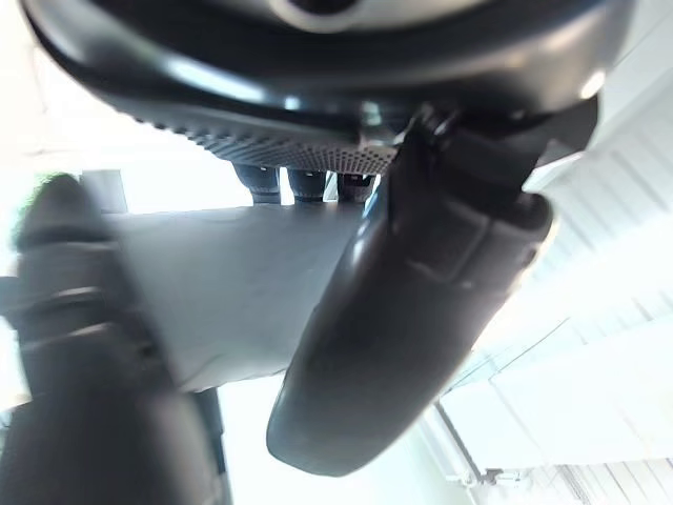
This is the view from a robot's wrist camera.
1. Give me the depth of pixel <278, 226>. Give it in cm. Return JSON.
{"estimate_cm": 10.0}
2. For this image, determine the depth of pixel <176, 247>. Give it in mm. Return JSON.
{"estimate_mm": 86}
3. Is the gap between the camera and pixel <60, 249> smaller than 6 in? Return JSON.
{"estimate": true}
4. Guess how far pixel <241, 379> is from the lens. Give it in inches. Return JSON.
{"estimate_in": 3.6}
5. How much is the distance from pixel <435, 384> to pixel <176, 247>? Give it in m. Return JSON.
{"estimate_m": 0.074}
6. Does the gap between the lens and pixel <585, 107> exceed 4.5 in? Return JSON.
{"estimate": false}
